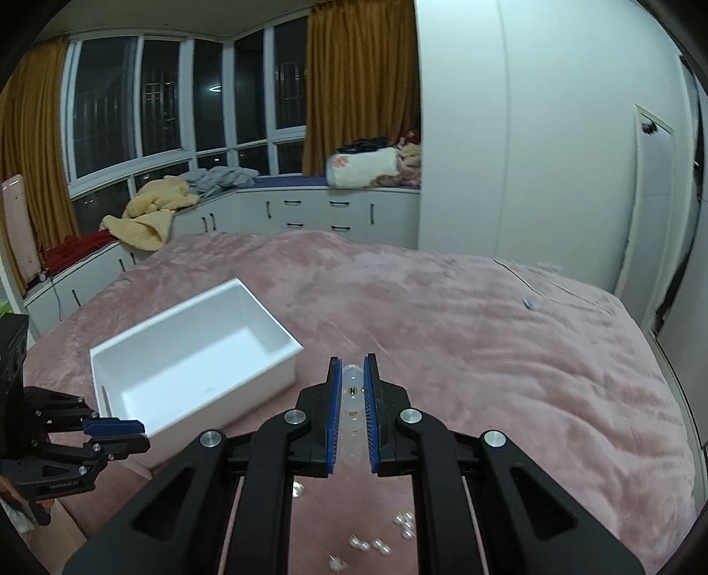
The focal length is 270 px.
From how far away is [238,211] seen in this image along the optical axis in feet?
6.426

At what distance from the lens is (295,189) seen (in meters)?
1.739

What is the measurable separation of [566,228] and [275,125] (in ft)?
7.984

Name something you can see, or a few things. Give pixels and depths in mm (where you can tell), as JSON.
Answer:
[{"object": "white bead bracelet", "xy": [353, 400]}, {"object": "white box", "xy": [283, 354], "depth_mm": 322}]

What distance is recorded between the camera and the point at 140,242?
3.803 ft

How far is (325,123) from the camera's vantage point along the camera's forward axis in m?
1.799

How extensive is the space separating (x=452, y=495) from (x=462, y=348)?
44.3cm

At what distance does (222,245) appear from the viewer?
0.871 metres

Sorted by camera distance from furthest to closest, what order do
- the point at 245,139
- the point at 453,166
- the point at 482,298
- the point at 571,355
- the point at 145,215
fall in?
the point at 245,139 → the point at 145,215 → the point at 453,166 → the point at 482,298 → the point at 571,355

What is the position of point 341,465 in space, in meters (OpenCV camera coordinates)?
(-0.015, 0.212, 0.288)

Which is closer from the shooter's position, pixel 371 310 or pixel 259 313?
pixel 259 313

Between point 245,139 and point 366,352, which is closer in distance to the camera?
point 366,352

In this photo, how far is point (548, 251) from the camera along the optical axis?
109.7 centimetres

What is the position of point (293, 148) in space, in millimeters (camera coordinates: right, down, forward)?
(-556, -1337, 2205)

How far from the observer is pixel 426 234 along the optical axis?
4.154 ft

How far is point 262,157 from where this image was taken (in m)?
2.346

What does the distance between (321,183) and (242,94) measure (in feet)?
5.463

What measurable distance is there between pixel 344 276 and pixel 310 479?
471 mm
